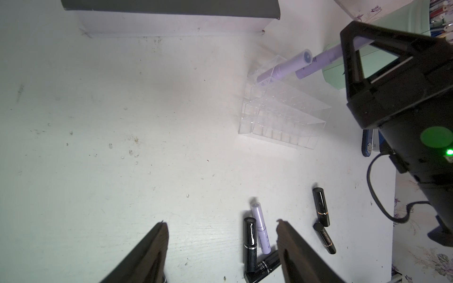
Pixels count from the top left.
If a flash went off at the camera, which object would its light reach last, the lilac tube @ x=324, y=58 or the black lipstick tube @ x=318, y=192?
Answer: the black lipstick tube
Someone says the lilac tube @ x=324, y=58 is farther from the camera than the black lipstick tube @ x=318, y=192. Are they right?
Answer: no
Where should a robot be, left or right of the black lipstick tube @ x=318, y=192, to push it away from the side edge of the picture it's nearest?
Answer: right
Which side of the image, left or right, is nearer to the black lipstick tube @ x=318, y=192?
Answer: right
